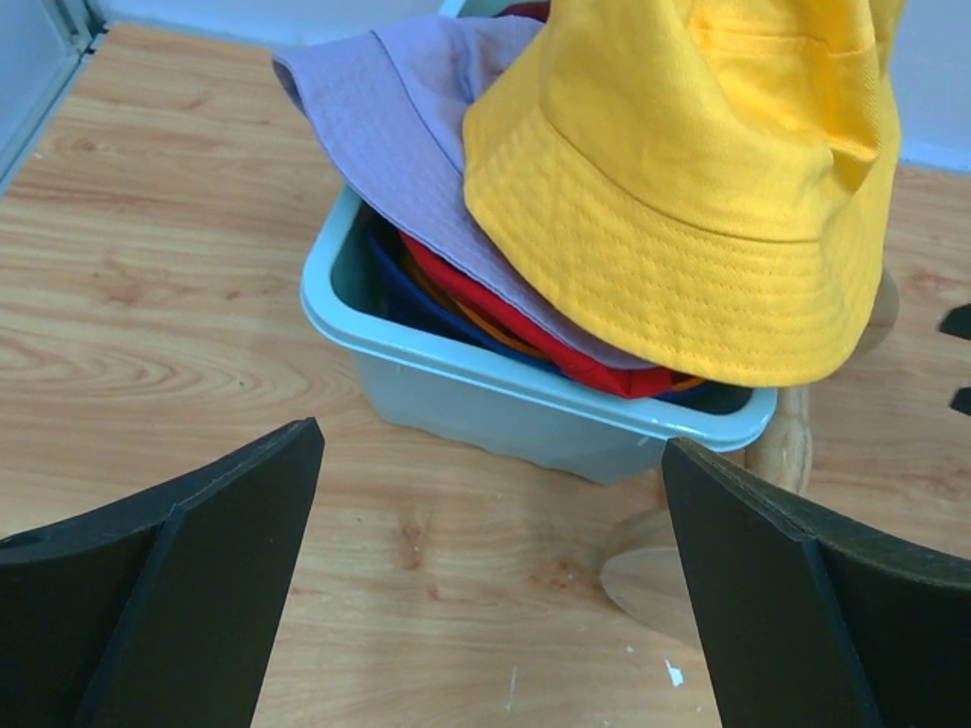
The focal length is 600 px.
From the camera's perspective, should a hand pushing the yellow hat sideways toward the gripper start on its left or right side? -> right
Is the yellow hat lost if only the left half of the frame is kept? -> yes
